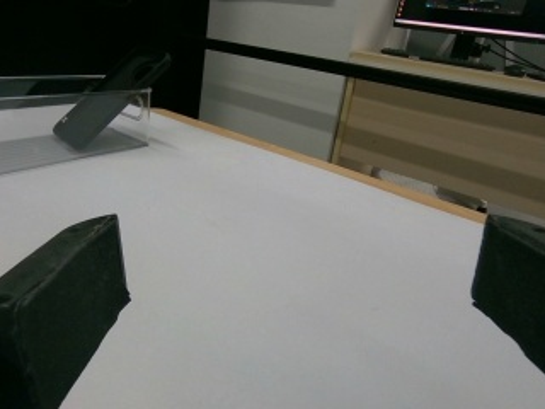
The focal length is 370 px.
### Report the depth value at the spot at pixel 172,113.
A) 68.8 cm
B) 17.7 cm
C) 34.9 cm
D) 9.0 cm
A

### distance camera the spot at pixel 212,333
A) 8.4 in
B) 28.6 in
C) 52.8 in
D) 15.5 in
A

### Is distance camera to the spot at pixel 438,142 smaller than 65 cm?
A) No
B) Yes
A

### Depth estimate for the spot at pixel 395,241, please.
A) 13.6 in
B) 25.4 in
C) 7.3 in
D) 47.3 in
A

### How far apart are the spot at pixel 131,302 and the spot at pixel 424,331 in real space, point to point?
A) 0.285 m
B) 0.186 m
B

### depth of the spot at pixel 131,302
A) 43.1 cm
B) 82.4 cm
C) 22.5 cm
C

